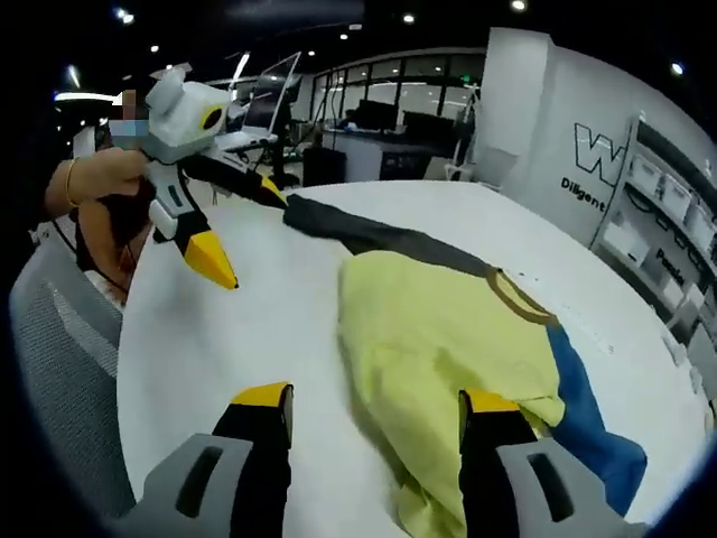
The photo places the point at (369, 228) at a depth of 394 millimeters.
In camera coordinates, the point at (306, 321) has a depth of 229 millimeters.
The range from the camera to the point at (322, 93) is 4564 millimeters.
